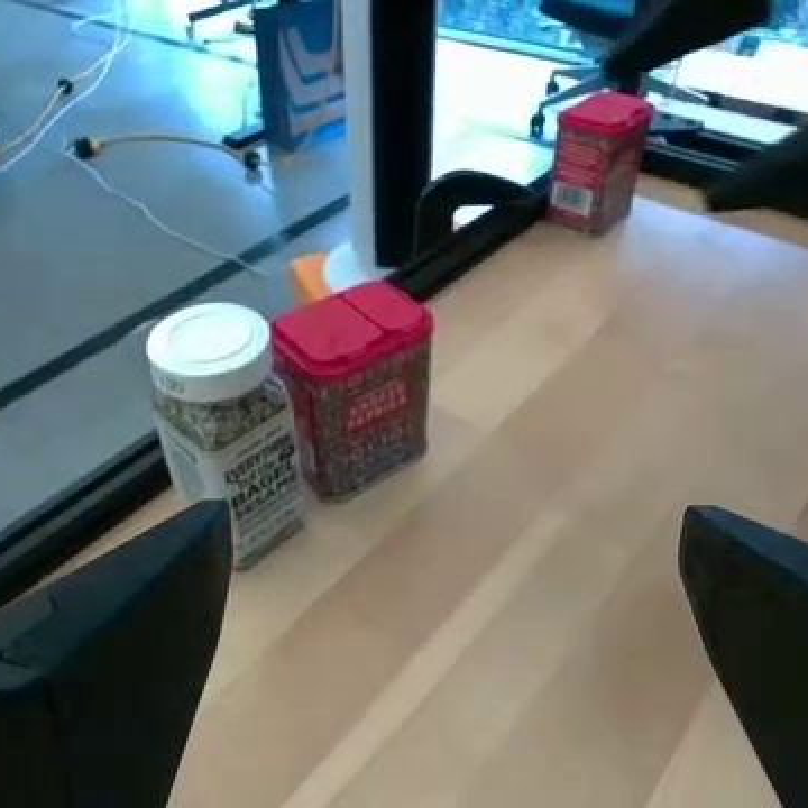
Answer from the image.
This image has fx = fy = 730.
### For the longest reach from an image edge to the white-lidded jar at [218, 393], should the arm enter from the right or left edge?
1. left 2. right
2. right

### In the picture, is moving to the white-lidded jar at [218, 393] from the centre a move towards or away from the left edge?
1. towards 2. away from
1. towards

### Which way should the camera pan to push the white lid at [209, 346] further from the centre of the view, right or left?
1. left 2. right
2. right

